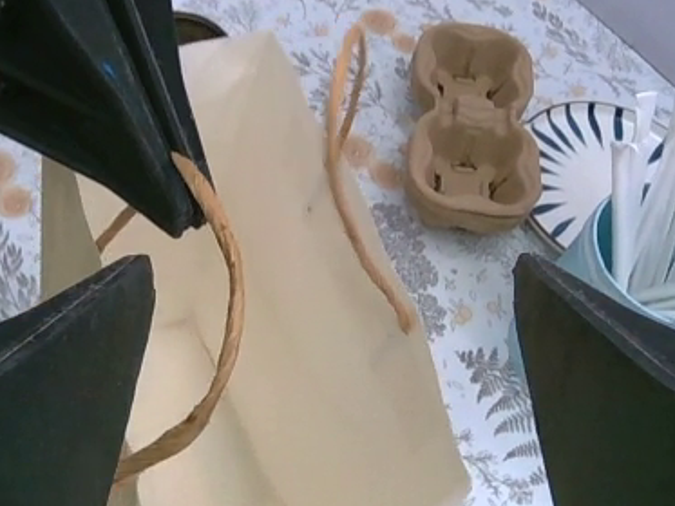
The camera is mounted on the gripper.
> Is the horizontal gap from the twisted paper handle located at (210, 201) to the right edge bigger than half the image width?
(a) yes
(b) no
(a)
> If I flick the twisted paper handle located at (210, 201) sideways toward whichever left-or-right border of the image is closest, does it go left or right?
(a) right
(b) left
(b)
